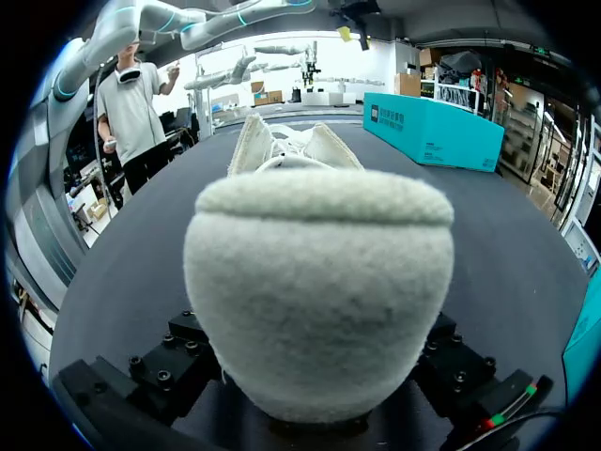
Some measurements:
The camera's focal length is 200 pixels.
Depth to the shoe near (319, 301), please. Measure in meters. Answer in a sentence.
The range from the camera to the shoe near (319, 301) is 0.043 meters.
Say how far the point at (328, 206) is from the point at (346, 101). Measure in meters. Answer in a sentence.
The vector from the point at (328, 206) to the point at (346, 101) has a length of 2.488 meters.
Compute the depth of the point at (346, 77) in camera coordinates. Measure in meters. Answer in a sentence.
In this image, the depth of the point at (346, 77) is roughly 3.097 meters.
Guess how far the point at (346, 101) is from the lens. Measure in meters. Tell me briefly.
The scene depth at the point at (346, 101) is 1.954 meters.
